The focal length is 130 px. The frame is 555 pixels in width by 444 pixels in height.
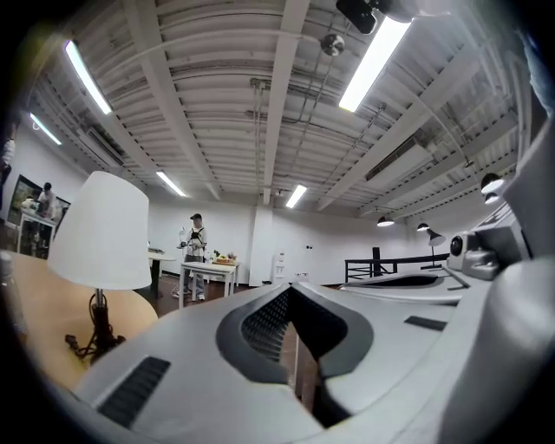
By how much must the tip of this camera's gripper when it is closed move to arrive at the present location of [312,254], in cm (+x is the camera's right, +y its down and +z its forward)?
(84.8, 109.0, 406.4)

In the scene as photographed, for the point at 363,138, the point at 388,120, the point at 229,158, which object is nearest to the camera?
the point at 388,120

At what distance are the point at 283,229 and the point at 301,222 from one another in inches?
26.40

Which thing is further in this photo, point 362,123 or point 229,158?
point 229,158

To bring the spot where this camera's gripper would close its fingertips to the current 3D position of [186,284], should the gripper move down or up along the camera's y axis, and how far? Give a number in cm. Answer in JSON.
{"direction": "down", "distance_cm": 132.6}

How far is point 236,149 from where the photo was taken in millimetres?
2360

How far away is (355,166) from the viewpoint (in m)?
2.56

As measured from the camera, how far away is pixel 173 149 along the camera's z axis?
215.3 centimetres

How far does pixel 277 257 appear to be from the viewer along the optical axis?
361.3 cm

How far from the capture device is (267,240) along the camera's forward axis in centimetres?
387.4

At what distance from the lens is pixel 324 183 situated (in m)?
3.43

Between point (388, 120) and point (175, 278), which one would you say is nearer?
point (388, 120)

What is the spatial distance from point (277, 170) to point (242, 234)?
2.22 meters

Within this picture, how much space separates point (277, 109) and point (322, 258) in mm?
4134

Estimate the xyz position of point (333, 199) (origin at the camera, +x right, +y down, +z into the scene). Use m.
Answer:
(1.368, -0.582, 3.682)

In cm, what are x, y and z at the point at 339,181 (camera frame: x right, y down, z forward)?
(136.9, -98.8, 319.0)

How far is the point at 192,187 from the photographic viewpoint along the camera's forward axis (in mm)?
3833

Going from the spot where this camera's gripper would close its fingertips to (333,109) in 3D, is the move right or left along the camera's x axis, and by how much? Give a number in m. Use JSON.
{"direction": "right", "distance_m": 0.666}

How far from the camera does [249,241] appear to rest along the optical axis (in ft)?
12.92

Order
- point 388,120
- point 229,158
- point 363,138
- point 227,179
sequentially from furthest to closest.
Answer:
point 227,179 > point 229,158 > point 363,138 > point 388,120

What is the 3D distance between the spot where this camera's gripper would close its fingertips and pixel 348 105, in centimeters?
158.6

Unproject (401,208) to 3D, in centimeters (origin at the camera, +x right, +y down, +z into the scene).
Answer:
(474.7, -46.5, 441.2)

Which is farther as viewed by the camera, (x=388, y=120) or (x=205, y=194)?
(x=205, y=194)

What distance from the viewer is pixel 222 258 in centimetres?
309.5

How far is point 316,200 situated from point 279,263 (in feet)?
8.20

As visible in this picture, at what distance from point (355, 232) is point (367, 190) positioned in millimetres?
1805

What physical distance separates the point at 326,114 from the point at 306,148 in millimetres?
770
